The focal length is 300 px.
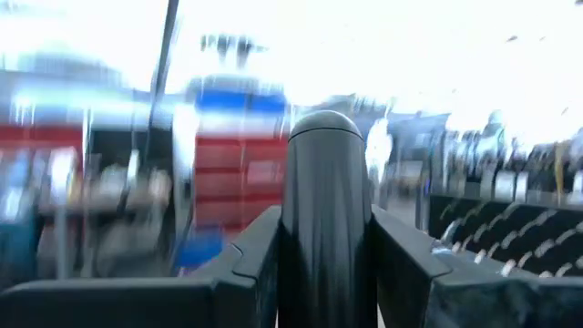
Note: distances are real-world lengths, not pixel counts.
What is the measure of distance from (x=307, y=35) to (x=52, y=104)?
274.8 cm

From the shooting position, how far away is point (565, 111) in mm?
3111

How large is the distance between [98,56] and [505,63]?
4245 mm

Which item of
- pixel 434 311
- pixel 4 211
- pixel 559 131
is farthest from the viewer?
pixel 559 131

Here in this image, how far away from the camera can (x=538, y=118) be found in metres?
3.21

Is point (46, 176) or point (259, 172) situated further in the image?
point (259, 172)

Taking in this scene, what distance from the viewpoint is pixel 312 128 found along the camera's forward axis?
0.287 ft

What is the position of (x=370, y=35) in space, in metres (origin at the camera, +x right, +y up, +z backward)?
(0.904, 1.521, -3.415)

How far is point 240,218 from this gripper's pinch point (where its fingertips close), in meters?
3.40

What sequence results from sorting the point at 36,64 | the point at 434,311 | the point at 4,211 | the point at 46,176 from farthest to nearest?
the point at 36,64 > the point at 46,176 > the point at 4,211 > the point at 434,311

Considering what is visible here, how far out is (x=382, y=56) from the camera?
3.46 metres

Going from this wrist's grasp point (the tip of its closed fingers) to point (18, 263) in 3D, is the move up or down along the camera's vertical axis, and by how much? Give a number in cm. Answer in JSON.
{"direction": "down", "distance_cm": 58.2}

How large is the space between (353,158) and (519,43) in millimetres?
4170

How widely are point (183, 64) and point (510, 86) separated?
362.5cm

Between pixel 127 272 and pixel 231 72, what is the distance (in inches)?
88.99

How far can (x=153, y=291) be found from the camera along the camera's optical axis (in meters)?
0.04

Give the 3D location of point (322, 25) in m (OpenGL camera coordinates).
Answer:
(0.353, 1.638, -3.418)

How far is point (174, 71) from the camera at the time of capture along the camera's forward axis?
312.2 cm

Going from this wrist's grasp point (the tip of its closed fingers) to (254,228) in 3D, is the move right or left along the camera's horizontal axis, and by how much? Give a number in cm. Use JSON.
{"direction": "left", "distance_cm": 2.1}

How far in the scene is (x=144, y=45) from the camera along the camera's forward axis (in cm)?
292.4

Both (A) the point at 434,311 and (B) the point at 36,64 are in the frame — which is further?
(B) the point at 36,64

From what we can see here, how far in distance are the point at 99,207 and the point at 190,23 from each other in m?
2.08

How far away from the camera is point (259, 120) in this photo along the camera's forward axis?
3488mm

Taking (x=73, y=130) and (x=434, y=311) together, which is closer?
(x=434, y=311)

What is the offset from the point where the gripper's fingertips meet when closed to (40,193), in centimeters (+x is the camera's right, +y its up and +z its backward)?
(-176.9, -17.5, -192.5)

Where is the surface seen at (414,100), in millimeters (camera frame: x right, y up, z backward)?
(1468, 781, -3524)

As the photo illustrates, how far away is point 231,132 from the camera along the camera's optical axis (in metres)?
3.38
